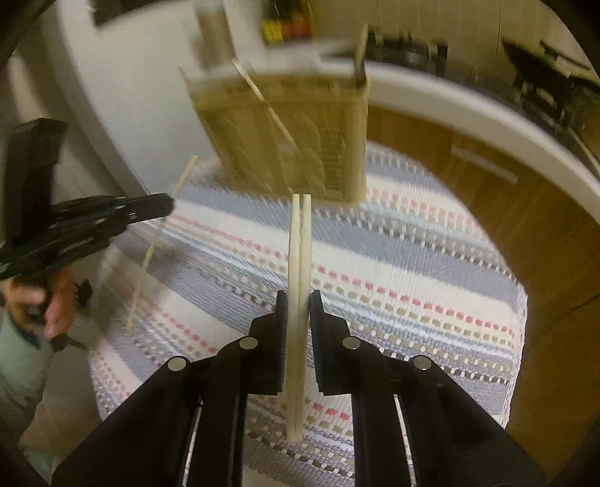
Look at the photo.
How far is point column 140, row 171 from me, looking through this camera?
0.445 meters
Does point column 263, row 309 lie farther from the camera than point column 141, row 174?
No
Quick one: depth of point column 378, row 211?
0.268 meters
